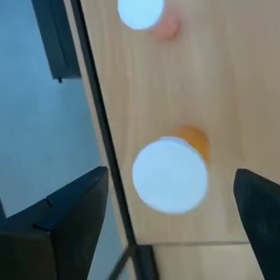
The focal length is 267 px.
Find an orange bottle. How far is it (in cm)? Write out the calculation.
Position in the image: (173, 173)
Endpoints: (171, 136), (171, 214)
Size in pixels = 214 − 136 = 78 px
True size ≈ 4.5 cm
Depth = focal length × true size / size in pixels = 267 × 4.5 / 78 = 15.4 cm
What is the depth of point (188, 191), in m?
0.151
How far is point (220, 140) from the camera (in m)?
0.205
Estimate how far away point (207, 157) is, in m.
0.207
